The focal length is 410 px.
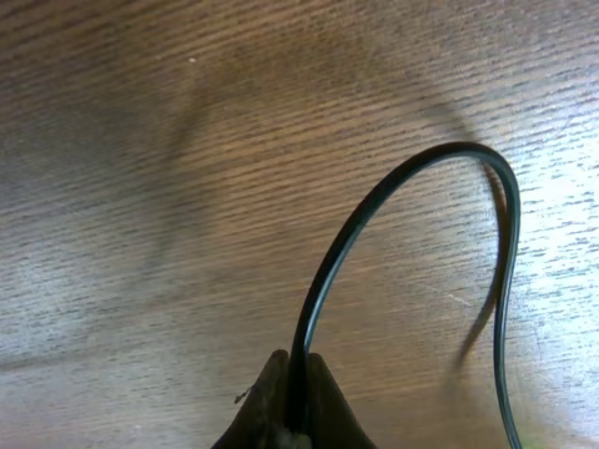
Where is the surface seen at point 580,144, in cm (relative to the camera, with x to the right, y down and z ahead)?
(7.7, -2.2, 10.9)

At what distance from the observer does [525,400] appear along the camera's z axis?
16.0 centimetres

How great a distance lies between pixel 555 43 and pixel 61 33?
124mm

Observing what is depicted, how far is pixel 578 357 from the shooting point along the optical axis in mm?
147

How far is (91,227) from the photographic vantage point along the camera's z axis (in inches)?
5.17

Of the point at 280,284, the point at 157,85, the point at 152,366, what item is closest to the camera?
the point at 157,85

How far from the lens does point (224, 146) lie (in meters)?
0.116

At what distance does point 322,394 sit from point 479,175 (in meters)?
0.079

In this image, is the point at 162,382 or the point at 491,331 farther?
the point at 162,382

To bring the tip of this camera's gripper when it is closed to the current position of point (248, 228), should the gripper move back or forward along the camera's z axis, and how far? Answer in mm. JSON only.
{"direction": "forward", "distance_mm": 33}

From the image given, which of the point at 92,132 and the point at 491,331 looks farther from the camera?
the point at 491,331

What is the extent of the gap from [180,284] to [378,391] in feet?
0.291

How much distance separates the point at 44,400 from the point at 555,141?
0.219 meters

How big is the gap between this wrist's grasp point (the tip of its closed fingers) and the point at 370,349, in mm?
63

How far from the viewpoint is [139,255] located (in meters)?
0.136

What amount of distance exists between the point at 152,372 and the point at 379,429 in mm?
99

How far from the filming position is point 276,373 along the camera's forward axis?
0.257ft

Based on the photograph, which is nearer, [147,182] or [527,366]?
[147,182]

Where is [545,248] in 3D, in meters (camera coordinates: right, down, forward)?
(0.077, 0.008, 0.126)

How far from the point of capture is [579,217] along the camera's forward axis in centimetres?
12.0

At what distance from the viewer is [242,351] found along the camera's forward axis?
6.10 inches

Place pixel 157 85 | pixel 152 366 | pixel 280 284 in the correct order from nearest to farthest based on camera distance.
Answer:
pixel 157 85 < pixel 280 284 < pixel 152 366

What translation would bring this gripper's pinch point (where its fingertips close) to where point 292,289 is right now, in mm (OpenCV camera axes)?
(-2, -12, 44)

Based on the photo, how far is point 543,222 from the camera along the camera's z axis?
12.2 centimetres

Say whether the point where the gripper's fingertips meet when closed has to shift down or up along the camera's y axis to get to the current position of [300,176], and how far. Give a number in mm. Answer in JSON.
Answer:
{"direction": "up", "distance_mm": 49}

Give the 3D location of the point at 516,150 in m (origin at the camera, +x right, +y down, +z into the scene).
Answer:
(0.060, -0.021, 0.111)

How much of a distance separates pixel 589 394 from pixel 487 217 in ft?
0.312
